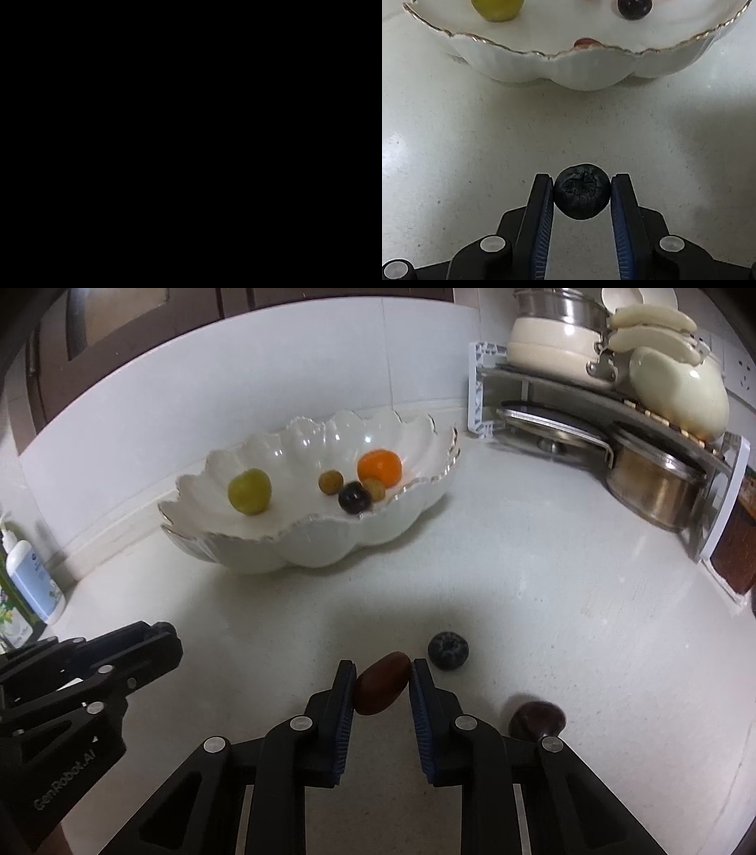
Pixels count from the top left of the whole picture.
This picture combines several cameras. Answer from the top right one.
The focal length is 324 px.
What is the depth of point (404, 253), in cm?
14.5
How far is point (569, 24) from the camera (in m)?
0.270
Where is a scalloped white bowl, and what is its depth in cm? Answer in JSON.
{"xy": [585, 65], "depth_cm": 16.1}
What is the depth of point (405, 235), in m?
0.152
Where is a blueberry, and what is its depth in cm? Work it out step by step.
Pixel: (581, 199)
Endpoints: (561, 211), (602, 170)
Size in pixels = √((602 - 561)² + (211 - 170)²) = 58 px
Physical size ≈ 2.1 cm
Distance = focal length · physical size / size in pixels = 324 · 2.1 / 58 = 11.7 cm
